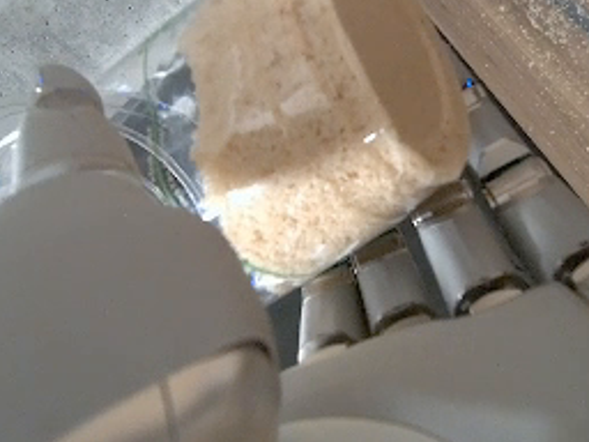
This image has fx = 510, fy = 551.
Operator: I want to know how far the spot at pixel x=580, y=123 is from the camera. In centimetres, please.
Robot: Approximately 32.2 cm.
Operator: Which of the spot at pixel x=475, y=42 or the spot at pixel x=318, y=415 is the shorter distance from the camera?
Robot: The spot at pixel x=318, y=415 sits closer.
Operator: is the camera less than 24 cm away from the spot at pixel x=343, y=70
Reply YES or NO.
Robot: YES
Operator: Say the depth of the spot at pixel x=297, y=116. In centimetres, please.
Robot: The camera is 10.0 cm from the spot at pixel x=297, y=116.
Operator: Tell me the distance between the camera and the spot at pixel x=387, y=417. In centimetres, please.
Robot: I'd estimate 6.1 cm.
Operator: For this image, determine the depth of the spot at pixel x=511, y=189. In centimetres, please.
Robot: Its depth is about 10.6 cm.
